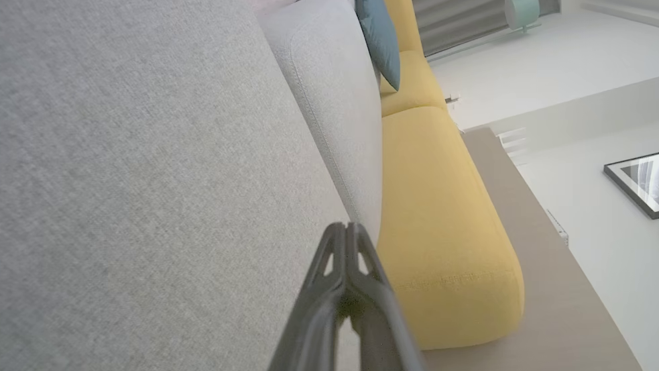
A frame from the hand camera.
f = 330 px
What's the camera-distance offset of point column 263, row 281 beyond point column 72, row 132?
Roughly 3.7 in
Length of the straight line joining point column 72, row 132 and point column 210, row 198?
Roughly 3.2 in
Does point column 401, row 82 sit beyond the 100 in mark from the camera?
No
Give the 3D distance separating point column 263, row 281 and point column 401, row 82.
Roughly 76.4 in
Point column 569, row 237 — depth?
Roughly 54.5 in
